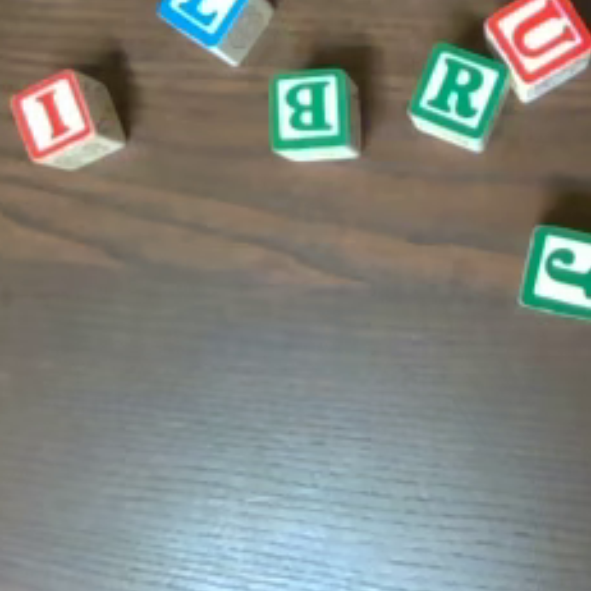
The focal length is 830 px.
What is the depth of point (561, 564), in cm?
32.5
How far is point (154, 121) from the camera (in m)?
0.359
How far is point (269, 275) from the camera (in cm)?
34.9
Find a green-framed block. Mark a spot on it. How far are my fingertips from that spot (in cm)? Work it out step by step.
Where the fingertips would meet: at (360, 553), depth ≈ 9.5 cm
Green-framed block: at (571, 262), depth ≈ 29.8 cm
Ahead = object depth - fingertip depth = 29.8 - 9.5 = 20.3 cm
Right of the fingertips ≈ 7.5 cm
Down from the fingertips ≈ -3.0 cm
Total distance = √(ahead² + right² + down²) = √(20.3² + 7.5² + (-3.0)²) = 21.8 cm
